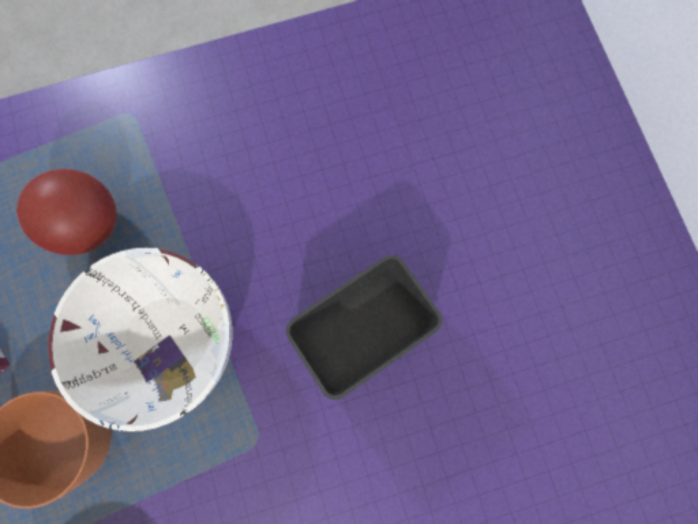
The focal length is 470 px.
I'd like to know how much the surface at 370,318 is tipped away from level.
About 0°

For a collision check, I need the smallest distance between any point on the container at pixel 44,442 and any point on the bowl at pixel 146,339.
About 0.8 cm

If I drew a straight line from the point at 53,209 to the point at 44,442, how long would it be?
About 17.9 cm

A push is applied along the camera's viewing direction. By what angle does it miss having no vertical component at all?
About 79°

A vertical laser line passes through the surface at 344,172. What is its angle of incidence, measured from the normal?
About 0°

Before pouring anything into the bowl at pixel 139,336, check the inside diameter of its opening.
About 11.9 cm

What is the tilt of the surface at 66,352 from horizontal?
About 79°

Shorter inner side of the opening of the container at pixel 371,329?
About 5.9 cm

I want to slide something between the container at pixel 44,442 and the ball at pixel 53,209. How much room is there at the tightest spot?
About 10.1 cm

